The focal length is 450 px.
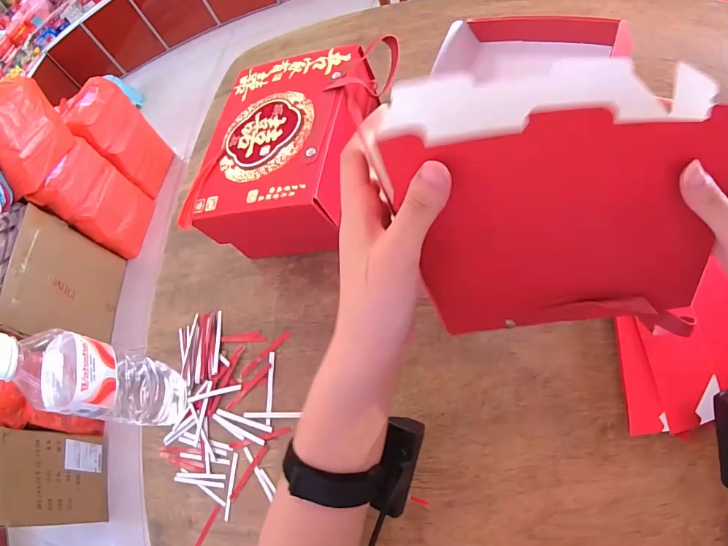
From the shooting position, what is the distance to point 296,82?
387 mm

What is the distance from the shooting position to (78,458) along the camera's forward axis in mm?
1272

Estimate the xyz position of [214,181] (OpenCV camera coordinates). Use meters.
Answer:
(-0.132, -0.081, 0.371)

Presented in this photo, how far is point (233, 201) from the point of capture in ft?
1.160

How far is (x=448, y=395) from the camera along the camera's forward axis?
0.349 m

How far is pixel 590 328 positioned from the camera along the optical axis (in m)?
0.334

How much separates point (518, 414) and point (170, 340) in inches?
14.62

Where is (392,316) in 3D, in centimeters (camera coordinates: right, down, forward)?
(1.4, 2.1, 21.8)

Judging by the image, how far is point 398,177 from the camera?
20.4cm

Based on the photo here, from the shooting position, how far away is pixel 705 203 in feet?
0.533

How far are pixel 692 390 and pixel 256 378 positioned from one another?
0.383 m

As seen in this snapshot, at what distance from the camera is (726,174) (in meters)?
0.161

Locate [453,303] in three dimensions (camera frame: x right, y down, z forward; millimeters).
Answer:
(57, 19, 286)

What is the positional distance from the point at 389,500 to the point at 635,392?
0.205 metres

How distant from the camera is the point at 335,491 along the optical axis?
246 mm

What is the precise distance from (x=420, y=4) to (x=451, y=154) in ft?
1.692
